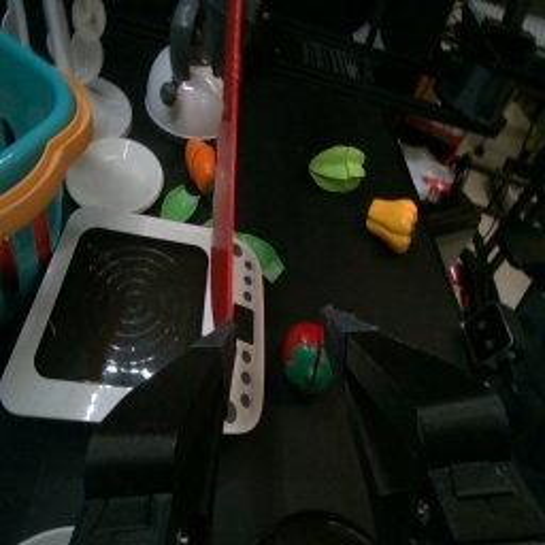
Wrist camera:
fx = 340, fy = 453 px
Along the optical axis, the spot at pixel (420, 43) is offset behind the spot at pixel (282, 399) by 545 mm.
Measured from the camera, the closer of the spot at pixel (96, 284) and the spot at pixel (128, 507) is the spot at pixel (128, 507).
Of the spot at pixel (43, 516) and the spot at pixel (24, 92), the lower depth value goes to the spot at pixel (43, 516).
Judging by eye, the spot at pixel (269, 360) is 298 mm from the camera.
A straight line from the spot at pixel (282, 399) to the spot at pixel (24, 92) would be 260 mm long.
